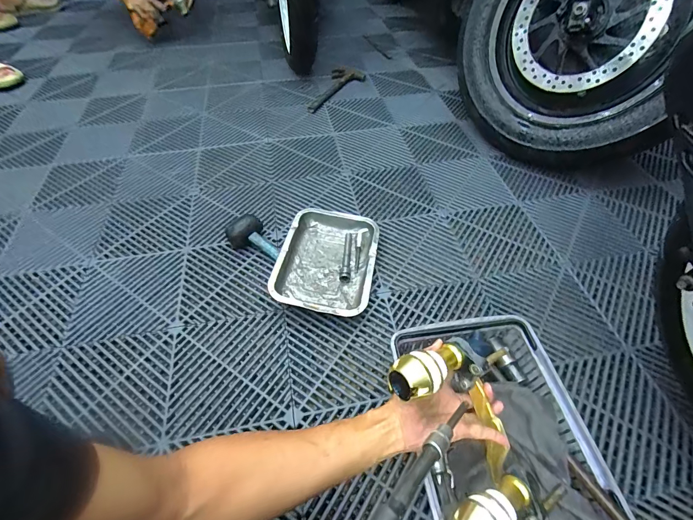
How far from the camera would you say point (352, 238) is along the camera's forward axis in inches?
30.45

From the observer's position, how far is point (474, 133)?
107.8 centimetres

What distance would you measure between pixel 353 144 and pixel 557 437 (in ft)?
2.819

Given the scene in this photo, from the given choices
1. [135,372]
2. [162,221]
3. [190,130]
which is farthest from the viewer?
[190,130]

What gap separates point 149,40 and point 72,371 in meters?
1.429

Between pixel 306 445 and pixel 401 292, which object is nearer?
pixel 306 445

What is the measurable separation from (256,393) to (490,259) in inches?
21.31

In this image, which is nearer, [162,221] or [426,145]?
[162,221]

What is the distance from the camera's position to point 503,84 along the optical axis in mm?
941

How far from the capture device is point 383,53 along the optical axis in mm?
1419

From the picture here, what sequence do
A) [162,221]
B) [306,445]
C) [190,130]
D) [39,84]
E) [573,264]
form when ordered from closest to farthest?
[306,445] → [573,264] → [162,221] → [190,130] → [39,84]

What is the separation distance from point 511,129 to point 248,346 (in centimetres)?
83.0

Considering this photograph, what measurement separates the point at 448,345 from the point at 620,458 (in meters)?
0.334

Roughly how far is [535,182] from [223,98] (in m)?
1.029

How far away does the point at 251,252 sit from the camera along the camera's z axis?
762 millimetres

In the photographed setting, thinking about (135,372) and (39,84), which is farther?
(39,84)

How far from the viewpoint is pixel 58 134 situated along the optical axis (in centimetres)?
107.7

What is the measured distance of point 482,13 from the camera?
0.910m

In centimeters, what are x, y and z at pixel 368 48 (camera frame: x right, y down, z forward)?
(9.3, -88.6, 147.3)

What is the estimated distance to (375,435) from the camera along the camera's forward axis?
412mm

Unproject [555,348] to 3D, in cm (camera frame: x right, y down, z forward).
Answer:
(37.5, 15.9, 63.1)

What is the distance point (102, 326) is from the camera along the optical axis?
2.159 ft

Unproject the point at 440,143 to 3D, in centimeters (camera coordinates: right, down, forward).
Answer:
(27.7, -34.4, 104.0)
